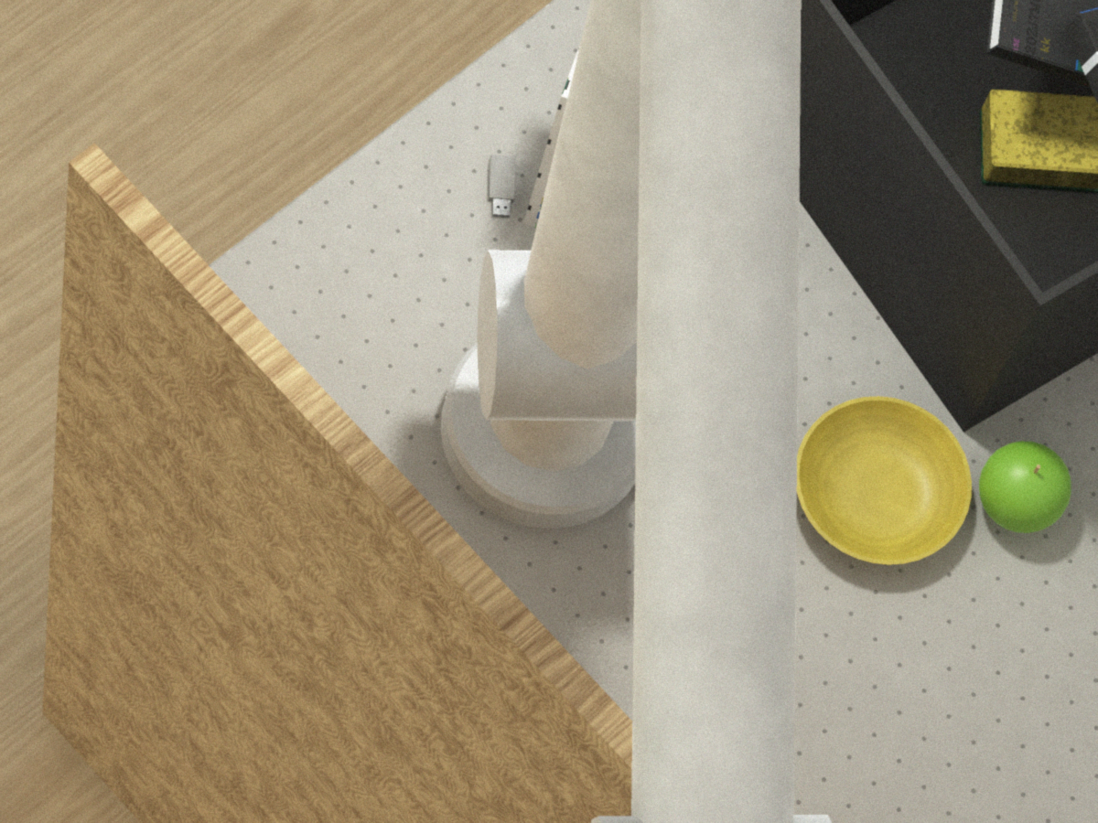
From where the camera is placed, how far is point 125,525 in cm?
286.4

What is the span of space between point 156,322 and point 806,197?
535 mm

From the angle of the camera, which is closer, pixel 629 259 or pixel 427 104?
pixel 629 259

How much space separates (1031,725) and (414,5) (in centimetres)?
124.9

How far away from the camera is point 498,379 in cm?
255.2

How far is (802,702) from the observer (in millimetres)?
2710

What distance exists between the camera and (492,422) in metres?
2.710

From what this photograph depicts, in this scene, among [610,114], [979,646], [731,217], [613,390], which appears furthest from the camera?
[979,646]

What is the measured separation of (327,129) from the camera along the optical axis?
12.078 feet

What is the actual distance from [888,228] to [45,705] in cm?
100.9

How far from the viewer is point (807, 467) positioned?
275.5 cm

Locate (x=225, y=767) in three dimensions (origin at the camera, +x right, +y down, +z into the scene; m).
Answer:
(-0.243, 0.268, 3.080)

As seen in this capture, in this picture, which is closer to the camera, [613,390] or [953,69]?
[613,390]

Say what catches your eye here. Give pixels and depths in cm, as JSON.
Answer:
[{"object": "bowl", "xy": [883, 480], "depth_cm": 277.2}]

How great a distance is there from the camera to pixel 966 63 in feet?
9.516

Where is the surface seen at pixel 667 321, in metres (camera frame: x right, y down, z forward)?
(0.059, -0.045, 2.044)

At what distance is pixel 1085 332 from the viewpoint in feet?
9.017

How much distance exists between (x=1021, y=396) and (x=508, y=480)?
0.369 meters
